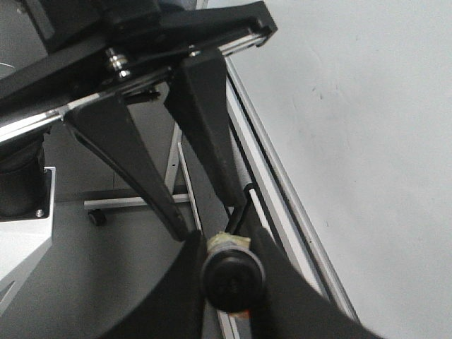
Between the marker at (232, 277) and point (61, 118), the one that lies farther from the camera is point (61, 118).
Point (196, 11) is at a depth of 16.2 cm.
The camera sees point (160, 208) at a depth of 15.6 cm.
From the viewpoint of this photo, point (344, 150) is 35.4 cm away.
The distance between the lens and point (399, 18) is 28.6 cm.
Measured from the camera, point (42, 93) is 14.2 cm away.
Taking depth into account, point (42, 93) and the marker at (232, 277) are 11.1 cm apart.
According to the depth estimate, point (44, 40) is 14.1 cm from the camera.
